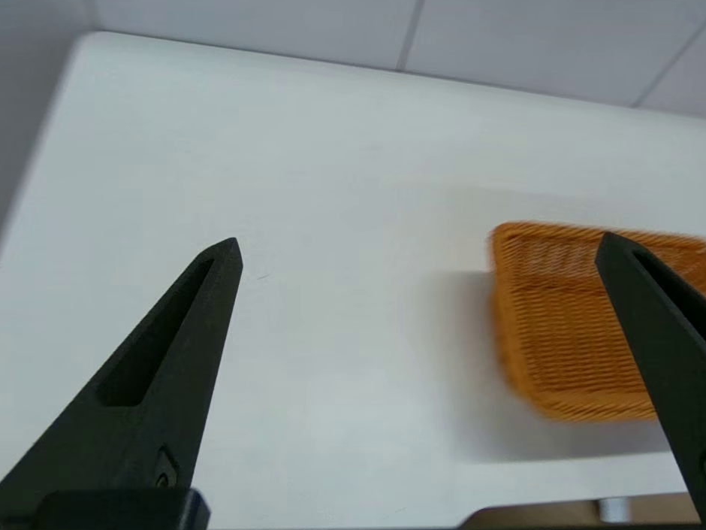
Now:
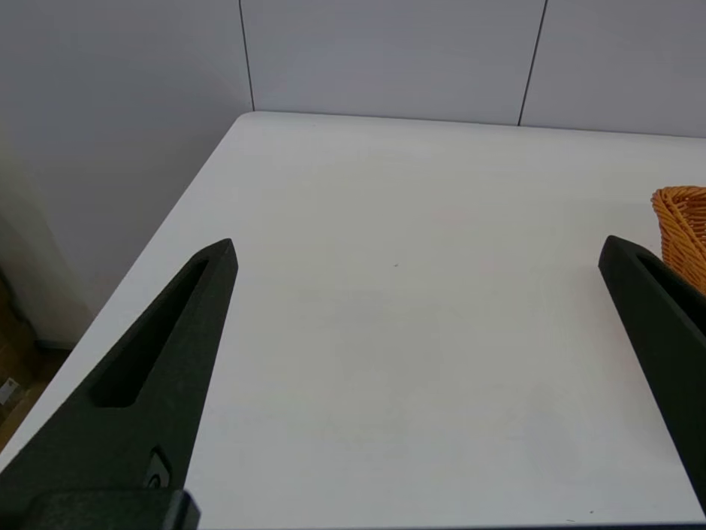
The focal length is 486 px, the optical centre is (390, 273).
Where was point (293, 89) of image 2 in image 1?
[144, 11]
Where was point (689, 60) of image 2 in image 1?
[571, 28]
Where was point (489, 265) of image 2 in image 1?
[348, 268]
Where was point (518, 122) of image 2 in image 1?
[399, 67]
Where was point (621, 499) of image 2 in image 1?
[419, 491]
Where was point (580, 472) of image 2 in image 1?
[394, 473]
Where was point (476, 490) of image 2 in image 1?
[315, 497]
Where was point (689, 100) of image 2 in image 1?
[567, 62]
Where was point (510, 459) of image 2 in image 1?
[343, 467]
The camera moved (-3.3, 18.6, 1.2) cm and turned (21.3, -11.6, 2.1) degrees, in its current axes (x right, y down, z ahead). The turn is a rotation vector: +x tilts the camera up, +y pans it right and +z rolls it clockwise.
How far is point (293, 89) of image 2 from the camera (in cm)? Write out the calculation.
Match in image 1: (144, 11)
Lens distortion: small
Without the rotation = (144, 11) rotated by (-21.3, 11.6, -2.1) degrees = (272, 229)
Shift in y = 229 - 89 = 140 px
Pixels from centre = 229 - 273 = -44 px
Depth = (focal length * move down - pixels from centre * move ahead) / shift = (486 * 18.6 - (-44) * 1.2) / 140 = (9039.6 - (-52.8)) / 140 = 9092.4 / 140 = 64.9 cm
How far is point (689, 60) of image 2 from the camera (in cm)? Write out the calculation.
Match in image 1: (571, 28)
Lens distortion: small
Without the rotation = (571, 28) rotated by (-21.3, 11.6, -2.1) degrees = (660, 207)
Shift in y = 207 - 60 = 147 px
Pixels from centre = 207 - 273 = -66 px
Depth = (focal length * move down - pixels from centre * move ahead) / shift = (486 * 18.6 - (-66) * 1.2) / 147 = (9039.6 - (-79.2)) / 147 = 9118.8 / 147 = 62.0 cm
